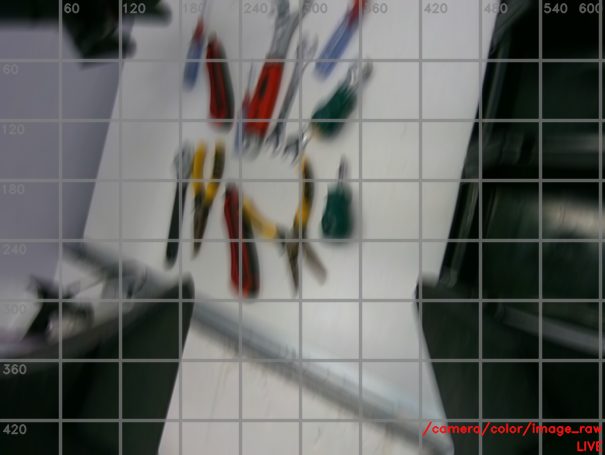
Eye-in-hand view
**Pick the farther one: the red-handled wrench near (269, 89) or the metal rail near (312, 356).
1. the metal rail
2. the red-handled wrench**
2

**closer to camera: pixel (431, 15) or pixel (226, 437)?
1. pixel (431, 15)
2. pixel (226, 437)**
1

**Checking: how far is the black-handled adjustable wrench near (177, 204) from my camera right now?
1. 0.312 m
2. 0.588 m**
2

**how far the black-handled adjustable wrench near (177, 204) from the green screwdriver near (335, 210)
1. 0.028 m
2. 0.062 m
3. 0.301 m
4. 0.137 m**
3

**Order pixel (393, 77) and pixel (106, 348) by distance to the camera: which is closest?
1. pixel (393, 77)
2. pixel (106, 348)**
2

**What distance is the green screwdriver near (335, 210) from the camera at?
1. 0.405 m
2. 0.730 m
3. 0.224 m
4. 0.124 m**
1

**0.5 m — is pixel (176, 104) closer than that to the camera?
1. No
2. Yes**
1

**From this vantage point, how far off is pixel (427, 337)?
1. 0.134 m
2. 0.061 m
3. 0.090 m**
1

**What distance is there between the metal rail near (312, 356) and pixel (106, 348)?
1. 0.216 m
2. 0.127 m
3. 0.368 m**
3

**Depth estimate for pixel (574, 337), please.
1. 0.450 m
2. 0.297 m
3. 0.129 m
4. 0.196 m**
2

